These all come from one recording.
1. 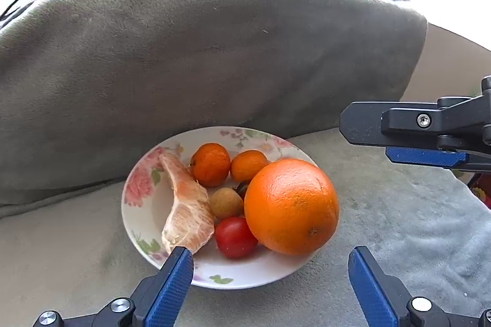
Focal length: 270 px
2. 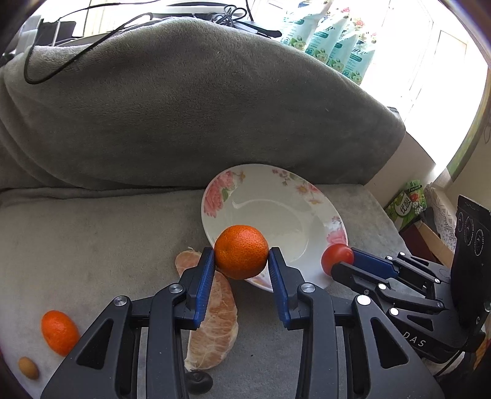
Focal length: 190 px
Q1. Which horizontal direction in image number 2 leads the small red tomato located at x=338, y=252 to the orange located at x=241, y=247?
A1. Left

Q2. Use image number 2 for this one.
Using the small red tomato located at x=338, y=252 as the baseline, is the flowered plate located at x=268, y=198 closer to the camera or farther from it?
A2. Farther

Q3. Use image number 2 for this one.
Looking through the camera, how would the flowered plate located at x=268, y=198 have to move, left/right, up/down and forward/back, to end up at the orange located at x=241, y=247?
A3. 3.6 cm to the left, 3.2 cm down and 14.1 cm back

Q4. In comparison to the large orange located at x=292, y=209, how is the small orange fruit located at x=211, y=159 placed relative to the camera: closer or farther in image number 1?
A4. Farther

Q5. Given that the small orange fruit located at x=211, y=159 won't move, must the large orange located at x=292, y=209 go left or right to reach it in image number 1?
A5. Left

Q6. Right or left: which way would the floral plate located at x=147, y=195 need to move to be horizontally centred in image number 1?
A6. Right

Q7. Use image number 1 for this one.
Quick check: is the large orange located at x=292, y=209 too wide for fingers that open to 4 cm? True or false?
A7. True

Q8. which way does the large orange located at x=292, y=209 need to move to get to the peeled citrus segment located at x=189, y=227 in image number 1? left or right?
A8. Left

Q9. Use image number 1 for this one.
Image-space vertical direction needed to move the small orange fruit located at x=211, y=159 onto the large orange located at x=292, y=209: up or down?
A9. Down

